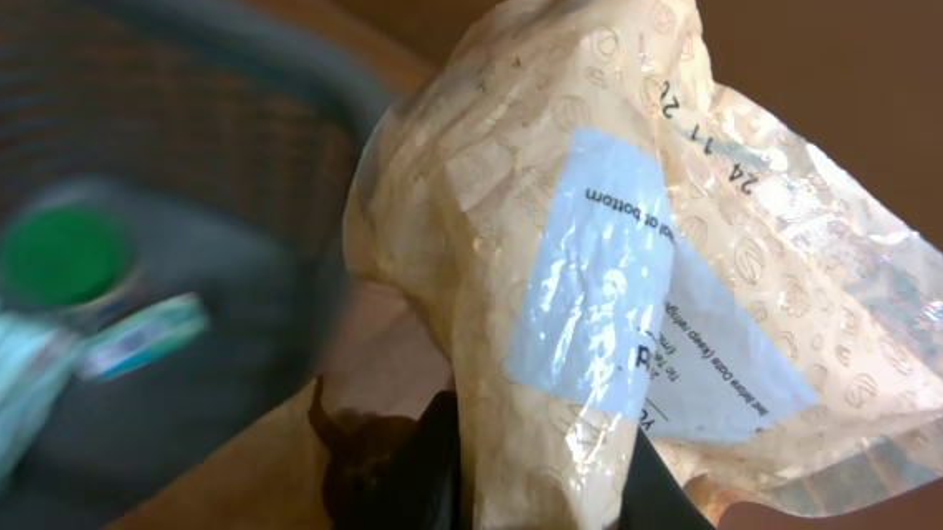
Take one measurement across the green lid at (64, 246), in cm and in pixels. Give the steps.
True size ≈ 6.7 cm
Endpoints: (64, 207), (64, 305)
Size in the image = 305 - 207 = 98 px
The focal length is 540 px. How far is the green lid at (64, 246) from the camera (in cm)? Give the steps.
Distance from the camera = focal length * true size / size in the image = 540 * 6.7 / 98 = 36.9 cm
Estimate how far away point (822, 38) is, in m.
0.452
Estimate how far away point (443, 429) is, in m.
0.077
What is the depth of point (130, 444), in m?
0.394
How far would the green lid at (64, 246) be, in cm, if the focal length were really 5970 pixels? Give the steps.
Distance from the camera = focal length * true size / size in the image = 5970 * 6.7 / 98 = 408.2 cm
